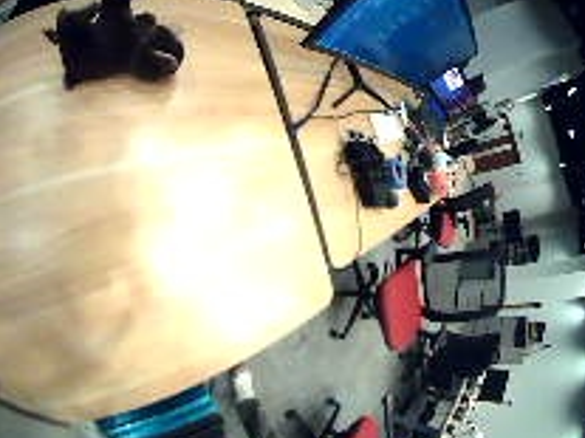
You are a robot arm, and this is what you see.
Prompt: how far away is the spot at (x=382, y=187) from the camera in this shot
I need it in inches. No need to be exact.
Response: 22 in

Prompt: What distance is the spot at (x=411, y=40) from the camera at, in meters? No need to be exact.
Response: 0.43 m

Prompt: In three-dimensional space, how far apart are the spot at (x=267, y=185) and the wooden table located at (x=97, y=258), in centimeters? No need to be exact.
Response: 28 cm

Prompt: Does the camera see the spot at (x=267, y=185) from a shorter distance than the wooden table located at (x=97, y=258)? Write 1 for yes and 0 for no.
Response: 0

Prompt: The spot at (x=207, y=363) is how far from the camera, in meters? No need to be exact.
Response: 0.26 m

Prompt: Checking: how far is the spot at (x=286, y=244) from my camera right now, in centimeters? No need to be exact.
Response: 37 cm

